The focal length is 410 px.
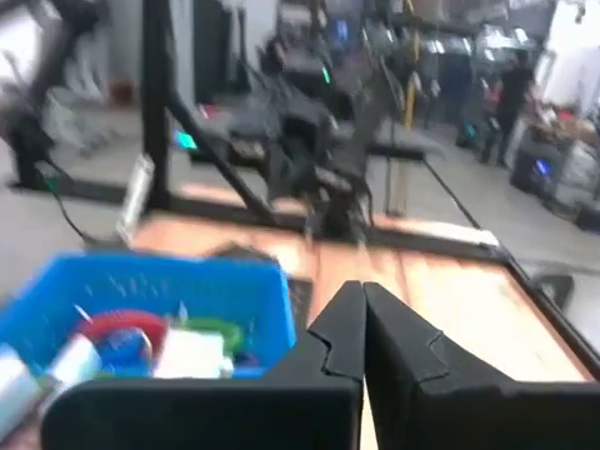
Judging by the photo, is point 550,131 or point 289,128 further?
point 550,131

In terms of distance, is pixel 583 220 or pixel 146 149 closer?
pixel 146 149

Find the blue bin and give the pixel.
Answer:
(146, 306)

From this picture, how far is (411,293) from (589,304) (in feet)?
8.07

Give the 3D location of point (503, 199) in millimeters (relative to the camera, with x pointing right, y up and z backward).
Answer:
(2232, 281, -4289)

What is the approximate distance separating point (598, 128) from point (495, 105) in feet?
4.03

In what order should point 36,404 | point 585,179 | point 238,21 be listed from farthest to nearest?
point 238,21, point 585,179, point 36,404

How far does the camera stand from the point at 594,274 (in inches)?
112.34

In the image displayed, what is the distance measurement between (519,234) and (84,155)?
400.9cm

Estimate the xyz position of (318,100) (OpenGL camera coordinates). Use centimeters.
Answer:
(2.8, 18.2, -59.3)

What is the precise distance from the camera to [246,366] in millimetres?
262

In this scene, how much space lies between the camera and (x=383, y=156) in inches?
47.41

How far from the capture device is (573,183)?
4.33 meters

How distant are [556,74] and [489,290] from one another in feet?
16.30

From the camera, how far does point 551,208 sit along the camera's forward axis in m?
4.17

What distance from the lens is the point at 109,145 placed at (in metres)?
4.29

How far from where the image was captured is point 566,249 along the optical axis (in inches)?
126.93

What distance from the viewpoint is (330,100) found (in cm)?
62.7
